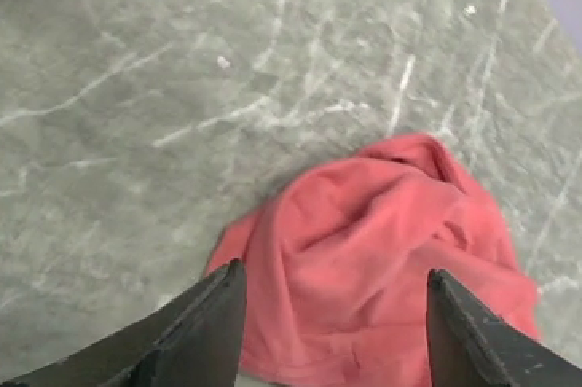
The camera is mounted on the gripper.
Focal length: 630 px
**Question:** What's the remaining forward stroke to the cloth at (342,250)? [mm]
**Answer:** 133 mm more.

